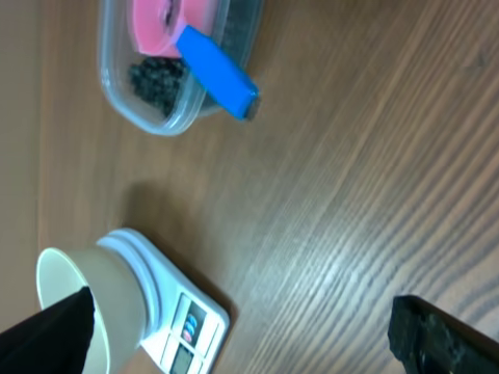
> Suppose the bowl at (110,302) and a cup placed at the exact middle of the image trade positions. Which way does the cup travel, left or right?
left
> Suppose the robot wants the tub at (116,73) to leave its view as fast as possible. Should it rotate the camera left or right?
right
